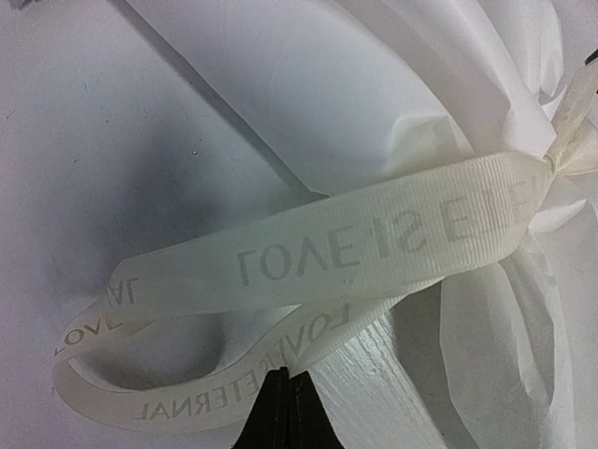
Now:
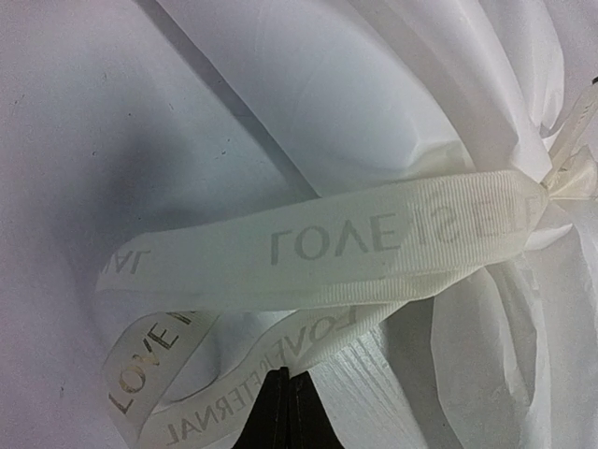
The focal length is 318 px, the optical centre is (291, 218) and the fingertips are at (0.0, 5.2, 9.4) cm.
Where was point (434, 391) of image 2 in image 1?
[445, 389]
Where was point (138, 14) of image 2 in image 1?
[120, 23]
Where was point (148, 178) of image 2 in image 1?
[125, 182]
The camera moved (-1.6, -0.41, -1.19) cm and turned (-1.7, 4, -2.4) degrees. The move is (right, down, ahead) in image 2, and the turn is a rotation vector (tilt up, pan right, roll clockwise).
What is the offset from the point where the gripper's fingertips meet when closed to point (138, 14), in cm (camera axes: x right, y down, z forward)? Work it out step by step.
Match in image 1: (120, 23)
Lens distortion: too large to triangulate
Depth by eye ≈ 13.7 cm
Right of the camera ≈ -8.4 cm
Down from the camera ≈ -11.3 cm
Offset = (right, down, depth) − fingertips = (-8.4, -11.3, 13.7) − (0.0, 5.2, 9.4) = (-8.4, -16.5, 4.3) cm
Would closing now pinch that exact spot? no
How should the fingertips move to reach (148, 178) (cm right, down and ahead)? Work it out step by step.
Match in image 1: (125, 182)
Lens distortion: too large to triangulate
Depth by eye ≈ 13.1 cm
Right of the camera ≈ -6.4 cm
Down from the camera ≈ -1.8 cm
Offset = (right, down, depth) − fingertips = (-6.4, -1.8, 13.1) − (0.0, 5.2, 9.4) = (-6.4, -7.0, 3.7) cm
Would closing now pinch that exact spot? no
